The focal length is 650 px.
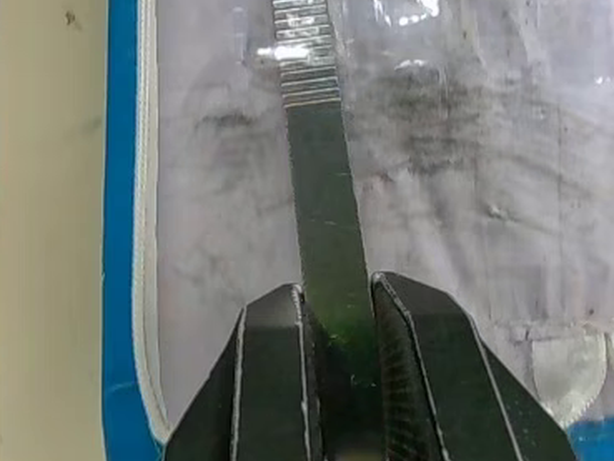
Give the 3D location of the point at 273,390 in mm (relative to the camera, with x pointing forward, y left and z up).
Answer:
(68, 4, -17)

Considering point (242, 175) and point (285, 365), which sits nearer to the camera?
point (285, 365)

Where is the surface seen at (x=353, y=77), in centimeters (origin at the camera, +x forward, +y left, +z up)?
(13.4, -0.9, 3.1)

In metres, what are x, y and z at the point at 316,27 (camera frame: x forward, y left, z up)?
(0.129, -0.002, 0.040)

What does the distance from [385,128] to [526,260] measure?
0.128 ft

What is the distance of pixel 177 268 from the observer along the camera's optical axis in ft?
0.418

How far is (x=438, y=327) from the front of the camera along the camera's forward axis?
0.258 feet

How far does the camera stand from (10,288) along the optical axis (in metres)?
0.126

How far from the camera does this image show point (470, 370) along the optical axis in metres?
0.072

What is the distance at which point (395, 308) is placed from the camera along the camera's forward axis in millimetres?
85

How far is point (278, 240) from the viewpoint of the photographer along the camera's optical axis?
0.419ft

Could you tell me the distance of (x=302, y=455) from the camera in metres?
0.061

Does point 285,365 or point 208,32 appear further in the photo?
point 208,32

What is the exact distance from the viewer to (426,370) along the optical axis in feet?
0.233

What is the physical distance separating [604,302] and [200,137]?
89 millimetres

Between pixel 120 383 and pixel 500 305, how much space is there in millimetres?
76

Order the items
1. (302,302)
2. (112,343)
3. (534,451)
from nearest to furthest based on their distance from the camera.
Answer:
(534,451), (302,302), (112,343)

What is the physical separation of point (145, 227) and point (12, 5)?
5.5 centimetres

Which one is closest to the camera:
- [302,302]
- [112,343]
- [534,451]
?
[534,451]

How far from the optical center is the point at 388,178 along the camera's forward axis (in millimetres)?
132

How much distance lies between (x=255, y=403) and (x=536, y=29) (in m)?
0.110
